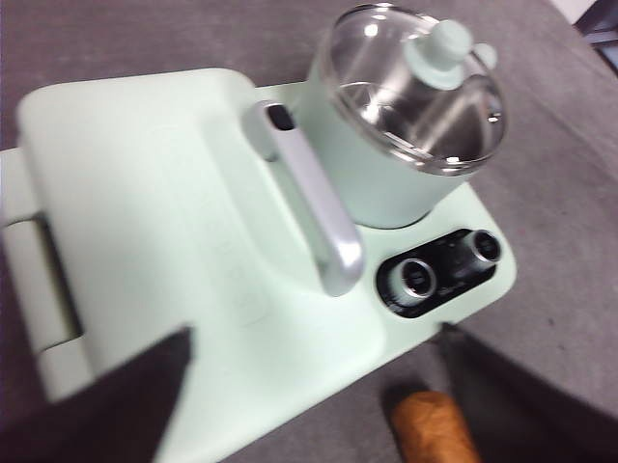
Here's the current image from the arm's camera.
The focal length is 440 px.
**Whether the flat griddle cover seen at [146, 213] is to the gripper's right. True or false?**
false

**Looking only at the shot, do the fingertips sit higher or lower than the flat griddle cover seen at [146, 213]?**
lower

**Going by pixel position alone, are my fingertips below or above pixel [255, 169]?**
below

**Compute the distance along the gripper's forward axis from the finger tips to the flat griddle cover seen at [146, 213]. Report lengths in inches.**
5.9 in

